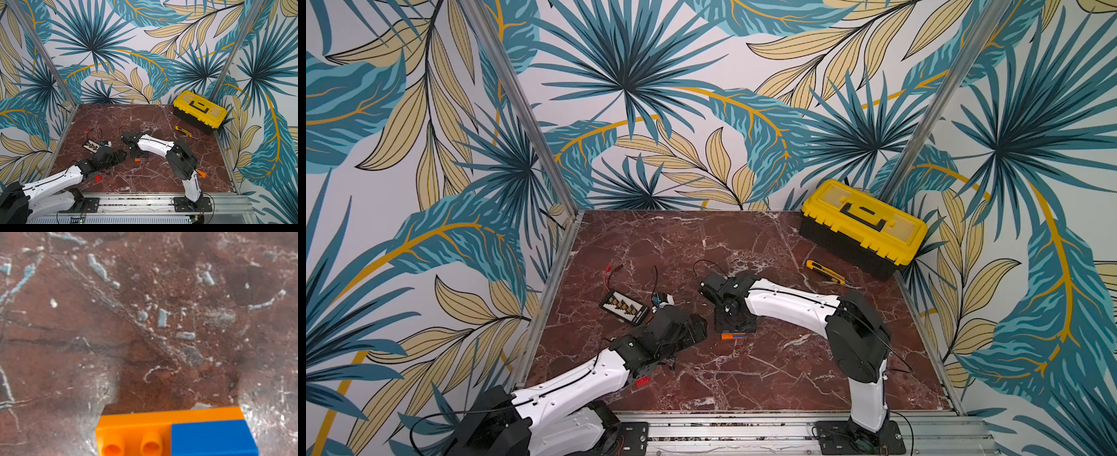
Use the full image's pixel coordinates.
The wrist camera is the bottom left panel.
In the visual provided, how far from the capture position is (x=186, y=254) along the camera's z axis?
0.105 meters

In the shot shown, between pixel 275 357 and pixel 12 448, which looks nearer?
pixel 275 357

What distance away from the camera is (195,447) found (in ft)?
0.336

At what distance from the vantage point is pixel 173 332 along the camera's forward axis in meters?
0.114

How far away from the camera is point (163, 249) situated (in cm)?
10.5

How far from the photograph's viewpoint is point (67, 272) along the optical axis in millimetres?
111

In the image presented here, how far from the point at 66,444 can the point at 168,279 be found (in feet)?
0.281

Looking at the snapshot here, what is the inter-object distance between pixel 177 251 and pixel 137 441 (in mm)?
74

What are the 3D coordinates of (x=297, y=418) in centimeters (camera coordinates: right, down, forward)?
(6.9, 3.2, 12.1)

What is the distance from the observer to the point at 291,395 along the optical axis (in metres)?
0.118

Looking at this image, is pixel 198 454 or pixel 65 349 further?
pixel 65 349

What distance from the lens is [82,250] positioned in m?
0.108

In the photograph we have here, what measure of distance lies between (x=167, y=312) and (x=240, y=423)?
0.052 metres

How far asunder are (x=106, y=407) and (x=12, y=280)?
6.3 cm

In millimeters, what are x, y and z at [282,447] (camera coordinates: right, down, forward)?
(64, 46, 126)

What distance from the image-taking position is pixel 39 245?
10.9 cm
